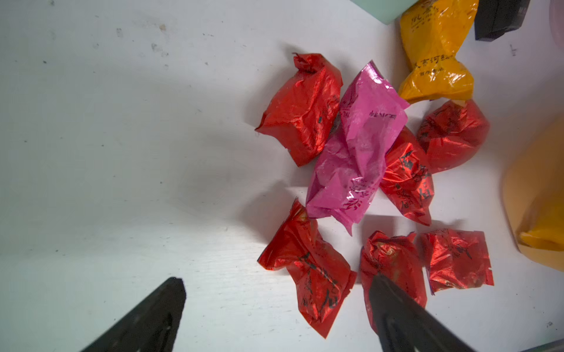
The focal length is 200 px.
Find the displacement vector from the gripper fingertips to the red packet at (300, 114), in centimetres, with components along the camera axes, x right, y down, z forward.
1.5, -9.1, 4.7
